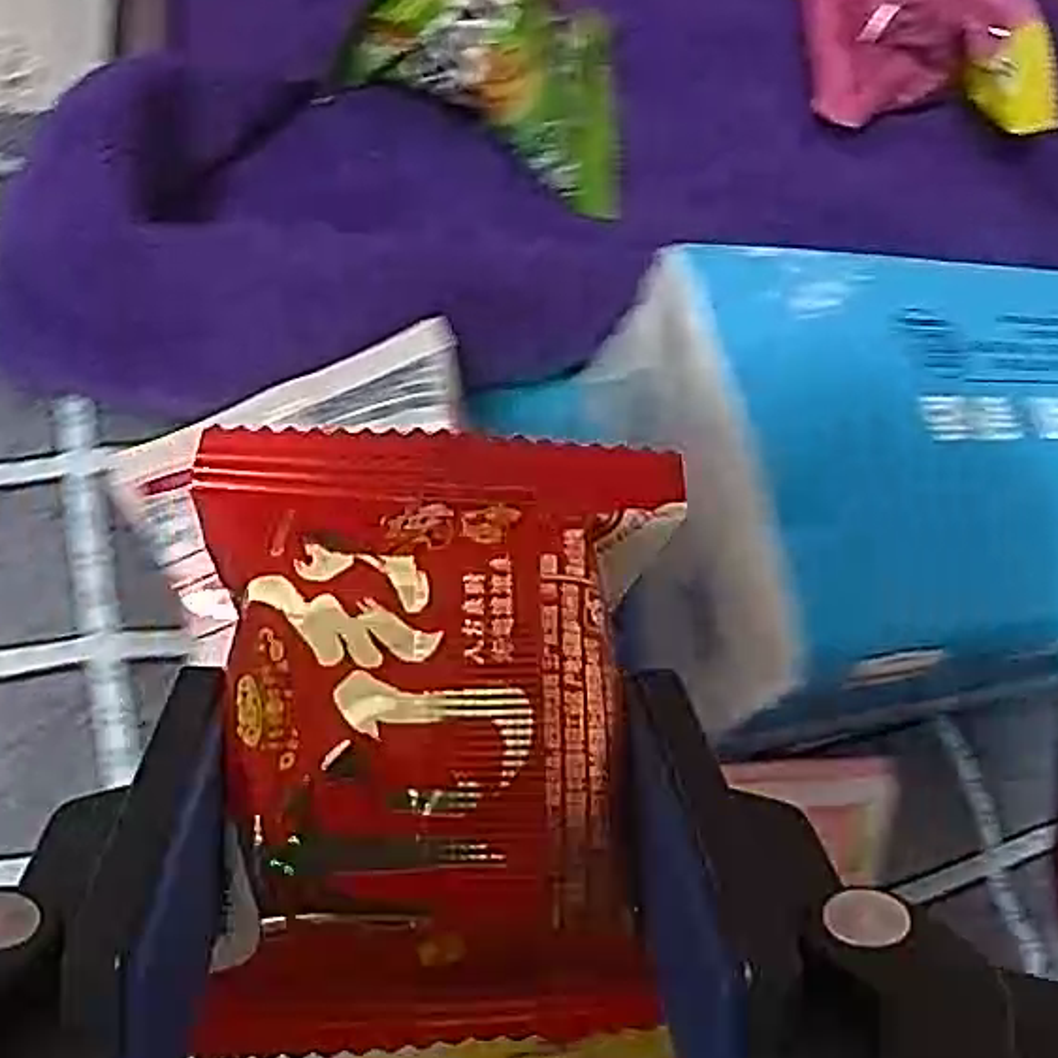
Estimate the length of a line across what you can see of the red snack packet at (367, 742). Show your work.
Physical span ≈ 3.7 cm
Endpoints: (226, 742), (618, 742)
Apparent span = 618 - 226 = 392 px
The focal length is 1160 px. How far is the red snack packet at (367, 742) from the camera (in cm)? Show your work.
Depth = focal length × physical span / apparent span = 1160 × 3.7 / 392 = 10.9 cm
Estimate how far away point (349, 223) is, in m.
0.264
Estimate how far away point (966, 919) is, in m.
0.201
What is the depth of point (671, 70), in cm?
32.9
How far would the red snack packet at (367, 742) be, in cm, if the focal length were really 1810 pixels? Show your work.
Depth = focal length × physical span / apparent span = 1810 × 3.7 / 392 = 17.1 cm
